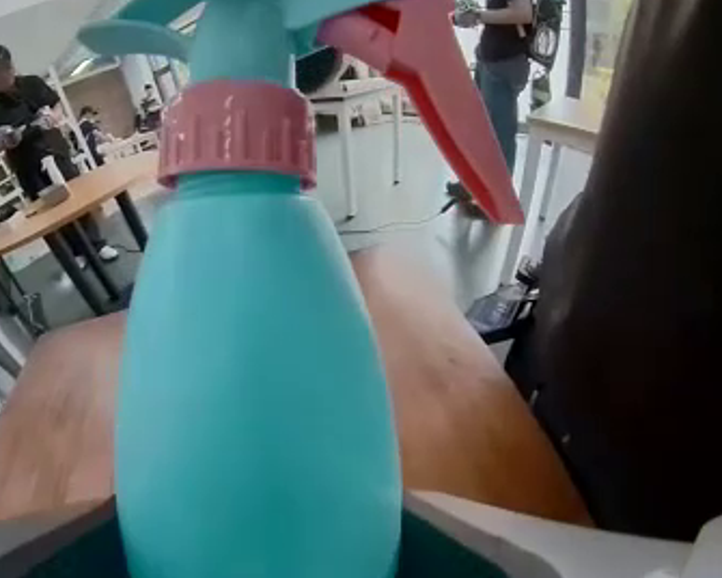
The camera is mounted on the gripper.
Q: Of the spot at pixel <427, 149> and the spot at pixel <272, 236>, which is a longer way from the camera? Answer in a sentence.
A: In this photo, of the spot at pixel <427, 149> and the spot at pixel <272, 236>, the more distant one is the spot at pixel <427, 149>.
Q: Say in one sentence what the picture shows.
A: The picture shows a close-up of a teal and pink spray bottle in a room with tables and people in the background.
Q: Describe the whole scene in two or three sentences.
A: A teal spray bottle with a pink collar and trigger stands close to the camera, in front of a brown wooden surface. Behind it is a bright room with tables, a grey floor and several people. A large dark shape fills the right side of the view.
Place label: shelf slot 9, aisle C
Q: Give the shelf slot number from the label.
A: Slot 9
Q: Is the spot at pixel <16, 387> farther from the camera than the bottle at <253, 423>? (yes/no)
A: Yes.
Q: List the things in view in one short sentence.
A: In view are a spray bottle, a brown wooden surface, tables, people, a backpack and a cable on the floor.
